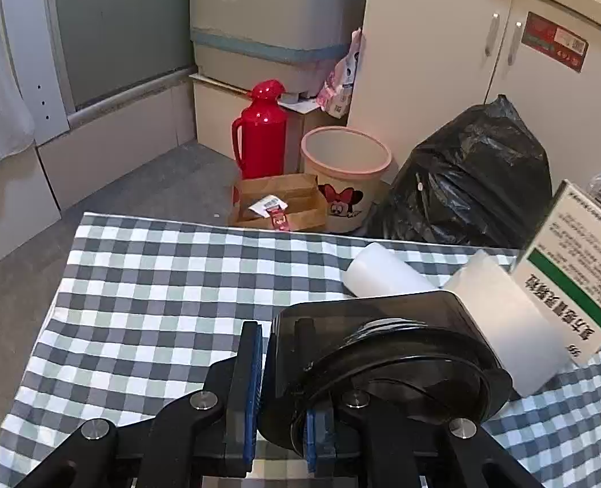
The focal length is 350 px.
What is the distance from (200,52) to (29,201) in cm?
70.7

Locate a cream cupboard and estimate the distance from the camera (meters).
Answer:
(489,39), 0.588 meters

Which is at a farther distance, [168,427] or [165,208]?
[165,208]

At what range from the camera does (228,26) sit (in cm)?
85.1

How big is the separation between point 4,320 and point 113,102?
28.15 inches

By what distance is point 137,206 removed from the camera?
992mm

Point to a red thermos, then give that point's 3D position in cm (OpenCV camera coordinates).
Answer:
(260,131), at (-9.6, -28.0, 84.1)

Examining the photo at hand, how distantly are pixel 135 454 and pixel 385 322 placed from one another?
72 mm

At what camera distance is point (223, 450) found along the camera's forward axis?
65 millimetres

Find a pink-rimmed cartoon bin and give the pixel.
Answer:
[346,176]

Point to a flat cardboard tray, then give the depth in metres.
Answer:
(287, 195), 0.698 metres

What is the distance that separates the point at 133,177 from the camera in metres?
1.087

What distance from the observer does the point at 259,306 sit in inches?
7.42

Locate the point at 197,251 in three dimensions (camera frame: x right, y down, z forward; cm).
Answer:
(-6.1, 0.4, 20.3)

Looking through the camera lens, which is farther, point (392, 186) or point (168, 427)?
point (392, 186)

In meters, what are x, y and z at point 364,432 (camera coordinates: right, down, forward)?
(0.015, 0.042, 0.070)

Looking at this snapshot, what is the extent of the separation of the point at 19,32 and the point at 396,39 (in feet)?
3.075

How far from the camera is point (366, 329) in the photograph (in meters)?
0.093

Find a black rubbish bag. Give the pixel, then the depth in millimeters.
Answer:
(466, 182), 678 millimeters

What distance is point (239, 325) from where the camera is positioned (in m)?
0.180

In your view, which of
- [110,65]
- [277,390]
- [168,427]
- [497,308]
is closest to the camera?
[168,427]

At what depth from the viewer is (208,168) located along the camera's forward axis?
1150mm
